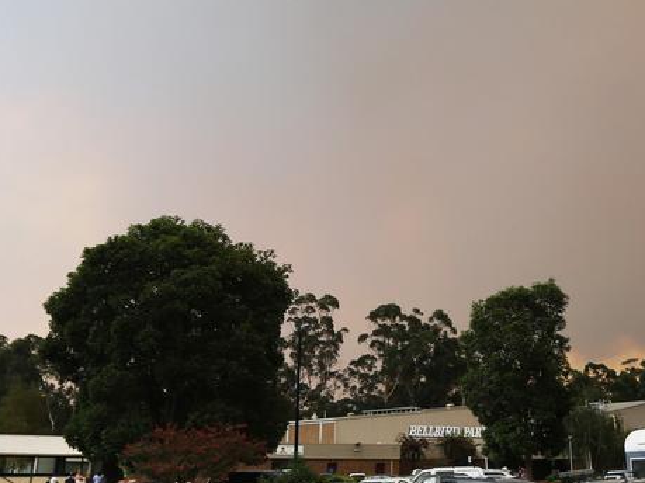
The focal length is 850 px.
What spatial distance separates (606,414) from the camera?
191ft

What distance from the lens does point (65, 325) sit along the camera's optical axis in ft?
141

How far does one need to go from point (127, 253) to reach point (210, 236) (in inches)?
161

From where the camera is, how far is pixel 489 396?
47.8 metres

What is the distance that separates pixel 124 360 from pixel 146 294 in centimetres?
314

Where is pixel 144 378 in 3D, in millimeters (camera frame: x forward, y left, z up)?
(40328, 7895, -6174)

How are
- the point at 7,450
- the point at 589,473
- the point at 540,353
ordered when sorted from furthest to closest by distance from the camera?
the point at 7,450, the point at 540,353, the point at 589,473

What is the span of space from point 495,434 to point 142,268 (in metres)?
21.4

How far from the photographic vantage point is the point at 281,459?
7357 centimetres

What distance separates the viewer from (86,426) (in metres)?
40.6

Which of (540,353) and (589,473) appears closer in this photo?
(589,473)

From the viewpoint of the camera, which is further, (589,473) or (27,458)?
(27,458)

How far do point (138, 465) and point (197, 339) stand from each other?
322 inches

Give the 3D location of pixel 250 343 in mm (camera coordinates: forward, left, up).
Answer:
(40800, 3155, -4715)

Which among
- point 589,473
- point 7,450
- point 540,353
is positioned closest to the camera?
point 589,473

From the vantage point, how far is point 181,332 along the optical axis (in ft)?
132

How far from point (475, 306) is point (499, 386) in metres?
4.89

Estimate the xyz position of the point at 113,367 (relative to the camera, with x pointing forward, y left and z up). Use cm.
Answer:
(3982, 915, -557)

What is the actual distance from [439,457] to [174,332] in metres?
34.2

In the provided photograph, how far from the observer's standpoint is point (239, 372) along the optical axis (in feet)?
131

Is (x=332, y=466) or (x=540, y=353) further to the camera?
(x=332, y=466)

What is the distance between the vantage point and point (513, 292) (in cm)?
4876

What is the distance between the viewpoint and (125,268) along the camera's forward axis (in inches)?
1655
